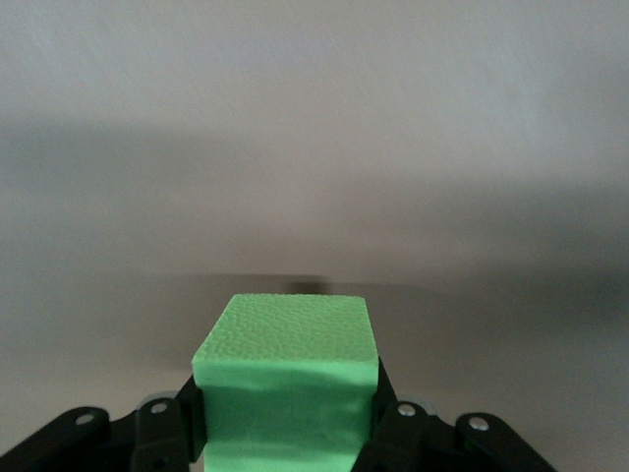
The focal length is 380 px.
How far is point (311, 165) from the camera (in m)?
0.196
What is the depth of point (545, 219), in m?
0.205
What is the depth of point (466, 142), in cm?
19.3
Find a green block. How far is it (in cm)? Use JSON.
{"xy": [285, 368], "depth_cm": 12.1}
